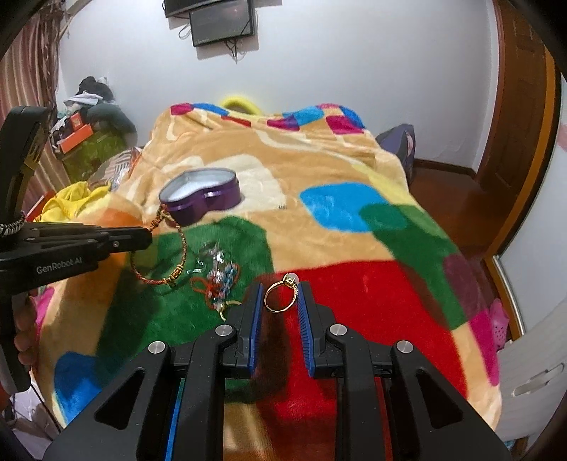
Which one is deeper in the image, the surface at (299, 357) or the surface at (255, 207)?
the surface at (255, 207)
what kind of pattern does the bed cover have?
irregular patches of different colours
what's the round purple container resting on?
the multicoloured blanket
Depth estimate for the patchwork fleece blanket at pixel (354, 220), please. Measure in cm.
22.1 cm
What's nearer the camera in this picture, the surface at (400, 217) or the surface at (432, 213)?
the surface at (400, 217)
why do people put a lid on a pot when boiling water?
It traps heat so the water boils faster.
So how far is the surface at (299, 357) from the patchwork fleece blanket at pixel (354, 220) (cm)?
15.1 cm
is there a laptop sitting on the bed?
no, no laptop there
